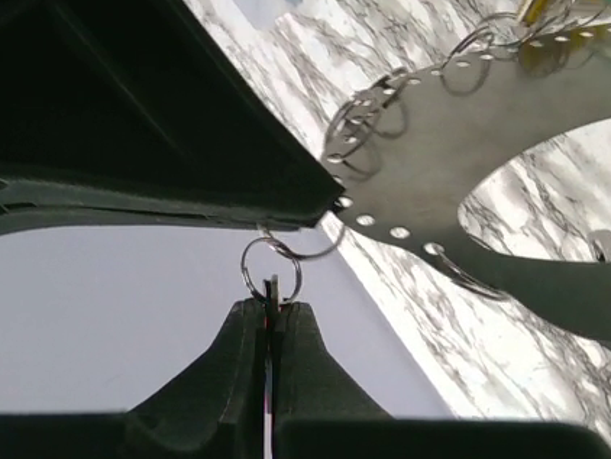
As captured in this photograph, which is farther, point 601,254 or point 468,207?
point 468,207

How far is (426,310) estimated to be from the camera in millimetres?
612

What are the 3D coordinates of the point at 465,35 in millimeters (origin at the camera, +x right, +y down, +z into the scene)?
(96, -116, 342)

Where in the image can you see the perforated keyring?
(588,91)

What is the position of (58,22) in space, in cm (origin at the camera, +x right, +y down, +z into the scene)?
(-5.6, -4.7, 12.9)

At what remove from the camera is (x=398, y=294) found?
65.4cm

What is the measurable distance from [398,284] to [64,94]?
0.54 m

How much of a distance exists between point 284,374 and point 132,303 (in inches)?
25.58

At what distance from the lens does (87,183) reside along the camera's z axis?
127 mm

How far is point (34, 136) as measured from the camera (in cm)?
12.7

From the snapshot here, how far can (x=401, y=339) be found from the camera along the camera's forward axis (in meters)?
0.73

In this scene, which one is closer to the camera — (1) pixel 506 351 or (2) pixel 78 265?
(1) pixel 506 351

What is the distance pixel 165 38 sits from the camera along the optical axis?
0.14 meters

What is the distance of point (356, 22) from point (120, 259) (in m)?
0.44

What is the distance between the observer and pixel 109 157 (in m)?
0.13

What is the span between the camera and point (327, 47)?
19.17 inches

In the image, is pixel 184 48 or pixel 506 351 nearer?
pixel 184 48

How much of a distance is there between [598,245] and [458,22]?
0.16m
